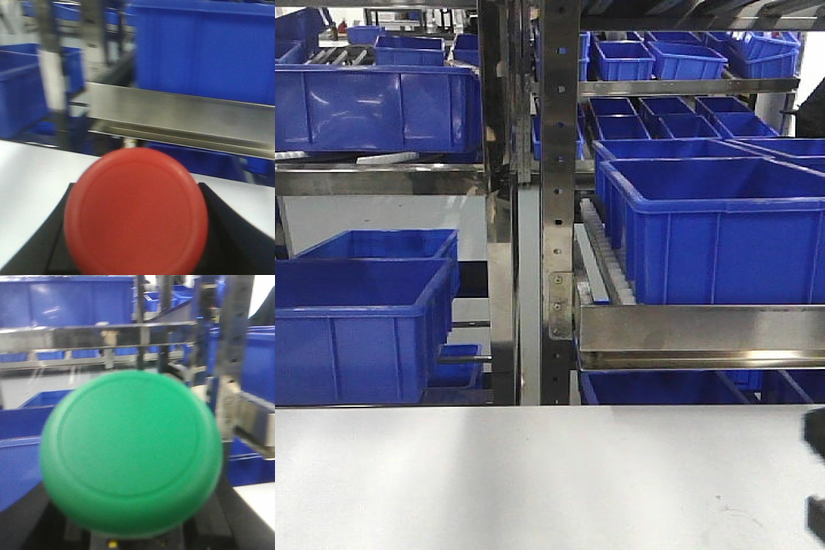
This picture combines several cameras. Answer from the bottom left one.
1. Depth estimate for the round green plastic push button at pixel 132,453, please. Tell me briefly.
That's 2.8 in.
2. Which is the more distant of the point at 155,385 and the point at 226,385? Tell me briefly.
Farther: the point at 226,385
3. What's the spatial distance between the round green plastic push button at pixel 132,453 and the point at 155,385? Tell me briefly.
Looks like 0.9 in.
4. what depth is the point at 149,417 at
Tell me briefly.
3.0 in, roughly.
5. Estimate depth: the point at 112,526. Tell me briefly.
It's about 2.6 in away.
6. nearer the camera? the point at 7,327 or the point at 46,538
Tell me briefly.
The point at 46,538 is closer to the camera.
7. If you stretched a string from the point at 250,394 straight to the point at 46,538, how long would it be? Tell me briefly.
I get 31.1 in.
